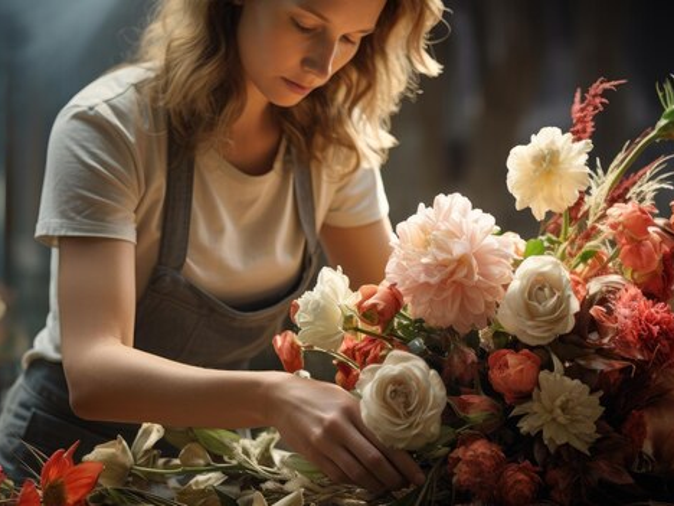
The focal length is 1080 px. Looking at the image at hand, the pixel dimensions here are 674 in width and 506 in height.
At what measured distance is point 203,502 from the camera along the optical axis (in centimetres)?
102

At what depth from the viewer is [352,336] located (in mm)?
1026

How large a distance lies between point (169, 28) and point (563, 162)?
70 centimetres

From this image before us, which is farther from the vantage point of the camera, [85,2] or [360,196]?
[85,2]

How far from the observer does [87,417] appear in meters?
1.19

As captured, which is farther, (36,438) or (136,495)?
(36,438)

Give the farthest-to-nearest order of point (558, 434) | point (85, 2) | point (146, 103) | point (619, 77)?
point (85, 2)
point (619, 77)
point (146, 103)
point (558, 434)

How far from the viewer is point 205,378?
108 centimetres

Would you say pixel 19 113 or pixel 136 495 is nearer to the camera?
pixel 136 495

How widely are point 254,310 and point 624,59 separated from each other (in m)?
1.31

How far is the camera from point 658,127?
3.46 ft

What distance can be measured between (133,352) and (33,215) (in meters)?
2.49

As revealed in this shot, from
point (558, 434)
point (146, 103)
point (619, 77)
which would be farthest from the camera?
point (619, 77)

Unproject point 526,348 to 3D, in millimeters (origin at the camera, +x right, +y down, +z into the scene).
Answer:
(166, 83, 950)

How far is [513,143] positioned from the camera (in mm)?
2655

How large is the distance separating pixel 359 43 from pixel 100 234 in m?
0.49

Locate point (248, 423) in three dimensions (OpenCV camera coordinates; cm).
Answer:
(-9, 17, 106)

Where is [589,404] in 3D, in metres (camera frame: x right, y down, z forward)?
(0.21, 0.12, 0.89)

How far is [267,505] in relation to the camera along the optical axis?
1.00m

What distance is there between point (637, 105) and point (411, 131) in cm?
57

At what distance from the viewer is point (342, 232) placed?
5.44ft

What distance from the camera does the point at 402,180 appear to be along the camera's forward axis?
2.73 metres

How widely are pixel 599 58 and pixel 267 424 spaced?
5.62 ft
